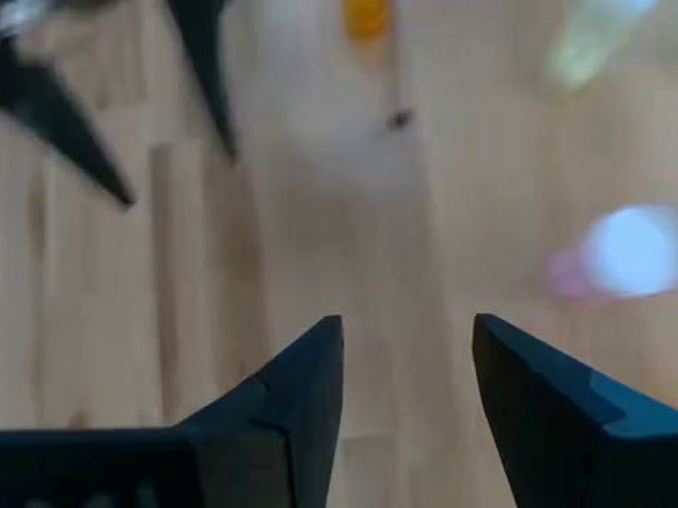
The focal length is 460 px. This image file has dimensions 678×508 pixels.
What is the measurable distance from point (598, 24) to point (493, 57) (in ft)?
0.173

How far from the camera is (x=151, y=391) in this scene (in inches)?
13.95

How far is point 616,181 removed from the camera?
0.195 metres

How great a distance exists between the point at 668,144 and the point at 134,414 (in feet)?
1.241

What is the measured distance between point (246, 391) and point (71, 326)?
0.361 meters

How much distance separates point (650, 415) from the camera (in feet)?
0.191

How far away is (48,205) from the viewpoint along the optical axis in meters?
0.393

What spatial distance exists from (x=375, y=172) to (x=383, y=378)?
15.7 cm

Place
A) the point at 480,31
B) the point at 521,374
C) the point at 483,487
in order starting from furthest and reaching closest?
the point at 483,487 → the point at 480,31 → the point at 521,374

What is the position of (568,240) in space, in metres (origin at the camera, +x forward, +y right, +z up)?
(0.194, 0.101, 0.006)

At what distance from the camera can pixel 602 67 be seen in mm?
204

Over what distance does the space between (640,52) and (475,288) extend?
0.136 meters

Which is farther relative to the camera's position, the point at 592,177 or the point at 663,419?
the point at 592,177

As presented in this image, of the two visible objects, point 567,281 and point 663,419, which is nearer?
point 663,419

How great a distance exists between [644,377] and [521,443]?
0.459 ft

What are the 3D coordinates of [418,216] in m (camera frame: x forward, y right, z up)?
(0.351, 0.062, 0.029)

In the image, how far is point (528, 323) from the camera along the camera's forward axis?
190mm

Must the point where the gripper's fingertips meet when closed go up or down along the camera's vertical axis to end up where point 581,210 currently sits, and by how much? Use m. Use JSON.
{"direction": "up", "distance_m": 0.038}

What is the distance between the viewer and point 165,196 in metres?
0.381

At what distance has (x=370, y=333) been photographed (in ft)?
1.117

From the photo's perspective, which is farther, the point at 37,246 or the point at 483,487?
the point at 37,246

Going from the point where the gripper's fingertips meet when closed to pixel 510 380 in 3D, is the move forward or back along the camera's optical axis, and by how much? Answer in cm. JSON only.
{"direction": "back", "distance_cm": 2.5}

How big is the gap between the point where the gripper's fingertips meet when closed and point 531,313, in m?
0.105

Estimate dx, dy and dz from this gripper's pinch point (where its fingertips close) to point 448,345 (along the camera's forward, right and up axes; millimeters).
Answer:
(224, 62, -48)

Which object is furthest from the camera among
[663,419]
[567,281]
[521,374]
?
[567,281]

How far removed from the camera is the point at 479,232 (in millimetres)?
199

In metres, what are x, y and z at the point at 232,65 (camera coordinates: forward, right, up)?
(0.394, -0.089, 0.159)
